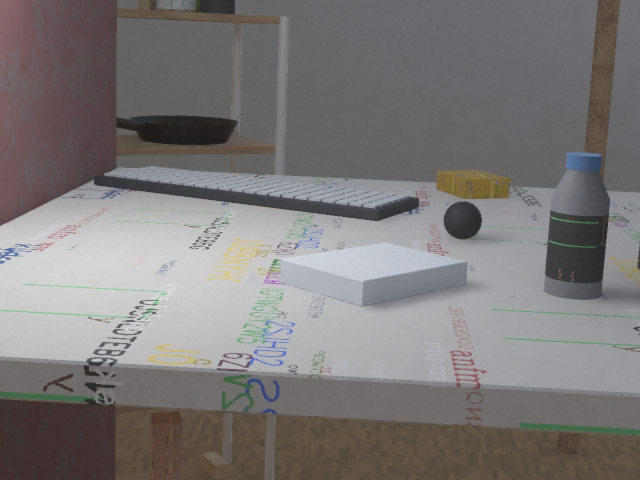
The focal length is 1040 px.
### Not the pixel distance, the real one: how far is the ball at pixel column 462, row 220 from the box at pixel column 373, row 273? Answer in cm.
roughly 28.9 cm

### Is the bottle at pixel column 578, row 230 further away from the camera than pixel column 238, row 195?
no

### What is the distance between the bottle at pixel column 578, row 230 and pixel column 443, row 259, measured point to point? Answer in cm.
roughly 12.4 cm

